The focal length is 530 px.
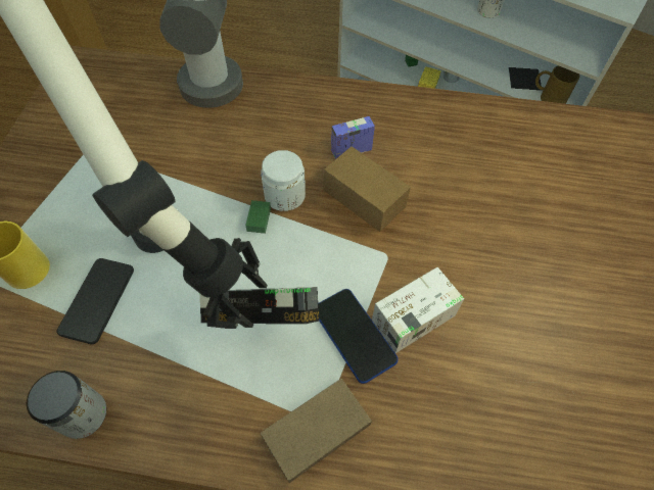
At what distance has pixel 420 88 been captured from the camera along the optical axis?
1.210m

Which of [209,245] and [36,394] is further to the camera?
[36,394]

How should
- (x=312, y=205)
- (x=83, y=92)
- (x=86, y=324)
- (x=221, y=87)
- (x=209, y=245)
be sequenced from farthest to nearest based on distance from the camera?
(x=221, y=87), (x=312, y=205), (x=86, y=324), (x=209, y=245), (x=83, y=92)

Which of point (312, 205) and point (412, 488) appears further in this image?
point (312, 205)

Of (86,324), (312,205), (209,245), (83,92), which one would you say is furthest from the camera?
(312,205)

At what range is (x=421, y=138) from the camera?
1.131 m

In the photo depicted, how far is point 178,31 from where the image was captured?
3.327ft

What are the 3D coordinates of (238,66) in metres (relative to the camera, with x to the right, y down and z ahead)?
(-0.200, -0.403, 1.191)

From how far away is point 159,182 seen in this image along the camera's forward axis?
586 millimetres

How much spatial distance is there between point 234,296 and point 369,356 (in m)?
0.251

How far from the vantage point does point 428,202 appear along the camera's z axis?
1.043m

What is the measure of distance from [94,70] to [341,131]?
2.061 ft

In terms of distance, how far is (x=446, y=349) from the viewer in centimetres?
88.6

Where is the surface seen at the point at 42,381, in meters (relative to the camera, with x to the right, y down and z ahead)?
(-0.400, 0.192, 0.741)

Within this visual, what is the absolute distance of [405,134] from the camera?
1136 mm

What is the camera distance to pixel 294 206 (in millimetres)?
1020

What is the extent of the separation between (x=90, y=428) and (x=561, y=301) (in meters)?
0.803

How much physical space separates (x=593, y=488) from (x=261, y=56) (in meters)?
2.117

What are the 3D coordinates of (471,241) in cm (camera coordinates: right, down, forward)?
(27.4, -0.7, 99.7)

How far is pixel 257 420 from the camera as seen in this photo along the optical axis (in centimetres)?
82.4

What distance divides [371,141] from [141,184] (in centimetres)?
60.6

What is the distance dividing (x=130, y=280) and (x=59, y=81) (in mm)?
457
